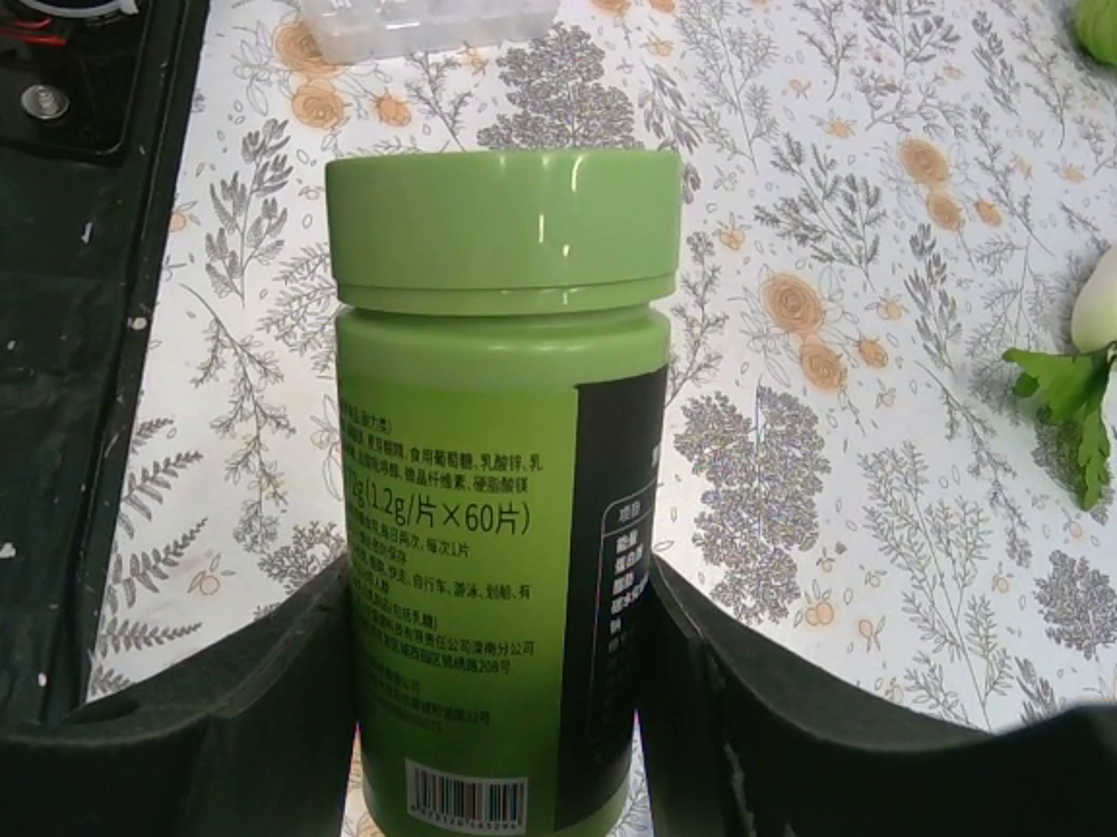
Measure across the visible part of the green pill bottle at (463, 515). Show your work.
True size ≈ 4.4 cm
Opposite edges: (348, 518), (653, 512)
Size in pixels = √((653 - 348)² + (518 - 512)²) = 305 px
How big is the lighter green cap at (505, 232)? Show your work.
True size ≈ 4.5 cm
Opposite edges: (331, 237), (680, 229)
Size in pixels = √((680 - 331)² + (237 - 229)²) = 349 px
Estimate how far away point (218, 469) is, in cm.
32.1
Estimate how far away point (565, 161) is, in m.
0.085
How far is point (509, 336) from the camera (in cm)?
9.1
